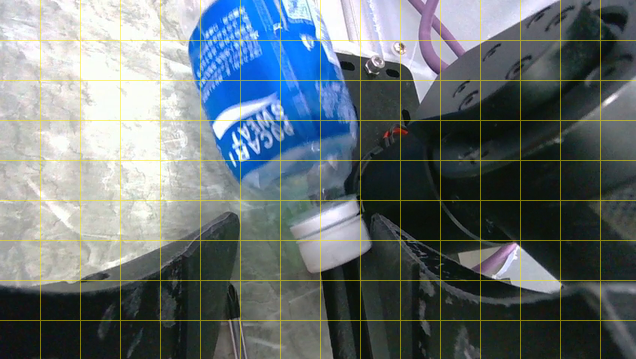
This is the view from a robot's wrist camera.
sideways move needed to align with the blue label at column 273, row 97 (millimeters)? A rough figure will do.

left: 10

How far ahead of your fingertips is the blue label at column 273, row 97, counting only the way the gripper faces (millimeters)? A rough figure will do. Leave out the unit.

18

